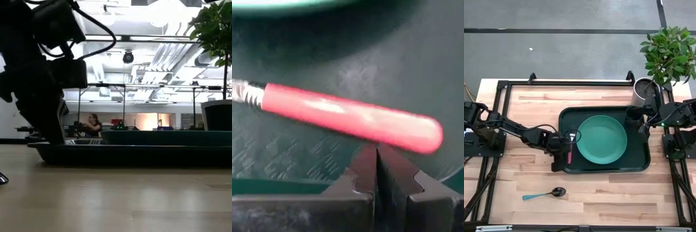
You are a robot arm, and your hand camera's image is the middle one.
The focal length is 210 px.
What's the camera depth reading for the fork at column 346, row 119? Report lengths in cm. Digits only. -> 10.3
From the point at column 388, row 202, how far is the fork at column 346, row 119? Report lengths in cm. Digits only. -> 4.3
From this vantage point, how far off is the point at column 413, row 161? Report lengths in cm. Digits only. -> 11.3
